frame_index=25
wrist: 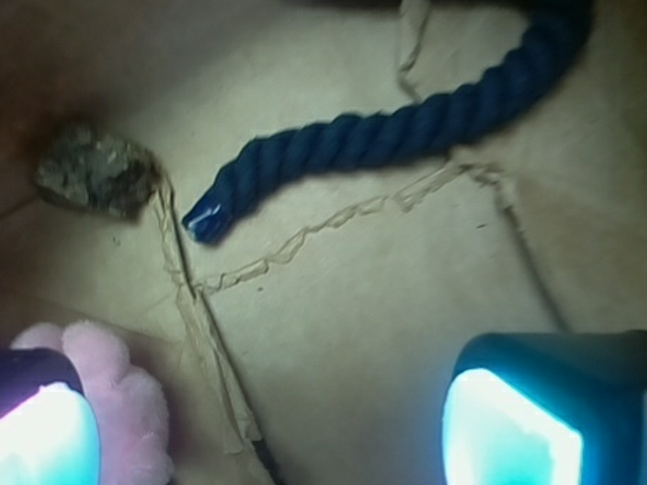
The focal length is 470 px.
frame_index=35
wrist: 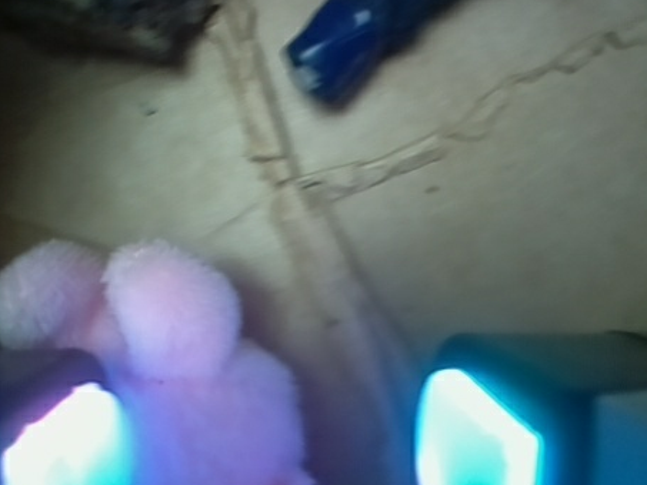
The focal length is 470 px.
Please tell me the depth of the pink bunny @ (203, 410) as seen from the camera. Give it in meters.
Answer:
0.077 metres
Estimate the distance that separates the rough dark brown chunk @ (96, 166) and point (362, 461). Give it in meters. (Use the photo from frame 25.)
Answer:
0.127 metres
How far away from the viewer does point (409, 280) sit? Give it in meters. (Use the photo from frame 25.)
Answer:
0.164 metres
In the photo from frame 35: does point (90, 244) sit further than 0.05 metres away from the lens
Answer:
yes
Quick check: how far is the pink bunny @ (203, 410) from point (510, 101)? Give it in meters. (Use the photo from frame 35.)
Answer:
0.076 metres
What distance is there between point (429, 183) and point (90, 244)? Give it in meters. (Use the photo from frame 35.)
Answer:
0.065 metres
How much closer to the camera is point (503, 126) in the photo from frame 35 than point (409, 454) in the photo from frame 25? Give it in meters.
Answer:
0.069 metres
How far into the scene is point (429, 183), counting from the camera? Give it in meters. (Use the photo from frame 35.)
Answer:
0.088 metres
